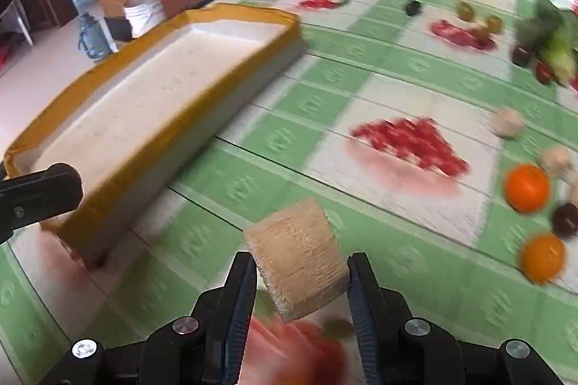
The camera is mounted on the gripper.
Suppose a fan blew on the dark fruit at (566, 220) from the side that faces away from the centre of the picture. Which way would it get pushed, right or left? Left.
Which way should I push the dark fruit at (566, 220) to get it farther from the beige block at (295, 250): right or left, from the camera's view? Right.
